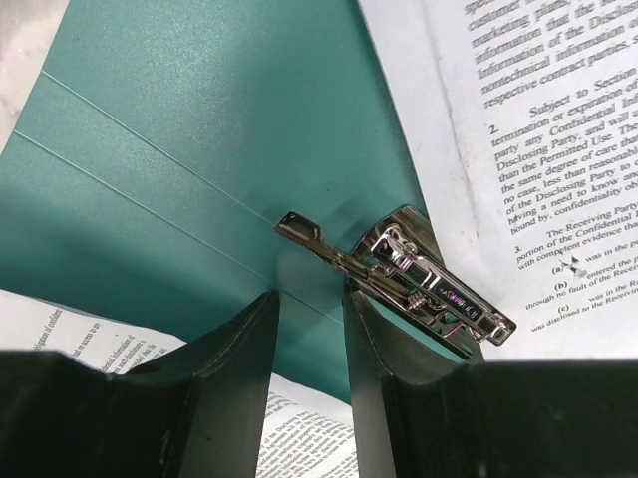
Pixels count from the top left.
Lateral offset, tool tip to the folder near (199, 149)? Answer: 0.030 m left.
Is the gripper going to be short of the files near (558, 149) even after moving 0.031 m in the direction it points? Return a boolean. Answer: false
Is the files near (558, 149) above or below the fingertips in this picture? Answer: Above.
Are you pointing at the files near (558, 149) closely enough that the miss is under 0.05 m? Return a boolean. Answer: false
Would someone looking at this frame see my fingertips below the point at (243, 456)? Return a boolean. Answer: False.
